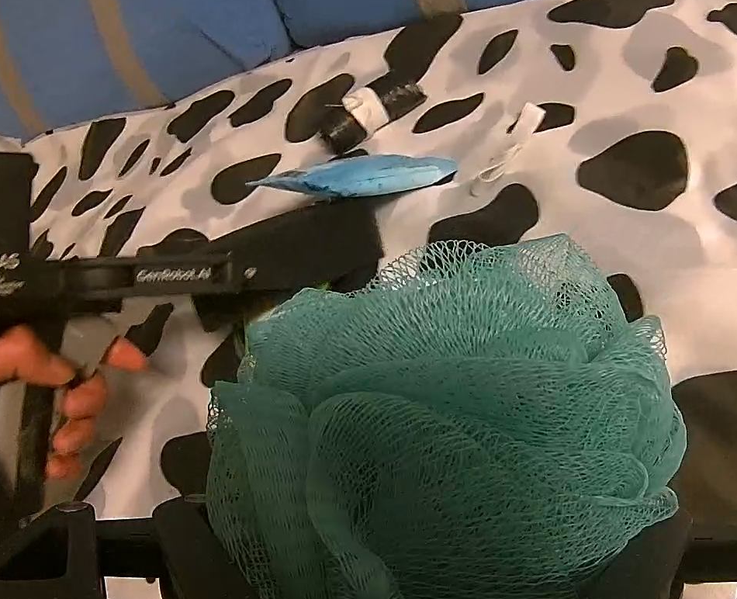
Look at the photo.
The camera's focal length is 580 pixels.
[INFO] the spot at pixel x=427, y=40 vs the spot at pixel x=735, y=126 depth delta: 22 cm
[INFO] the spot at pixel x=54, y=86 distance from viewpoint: 69 cm
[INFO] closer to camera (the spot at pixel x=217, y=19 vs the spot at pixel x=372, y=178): The spot at pixel x=372, y=178
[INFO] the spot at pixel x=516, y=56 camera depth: 44 cm
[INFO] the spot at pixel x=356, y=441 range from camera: 8 cm
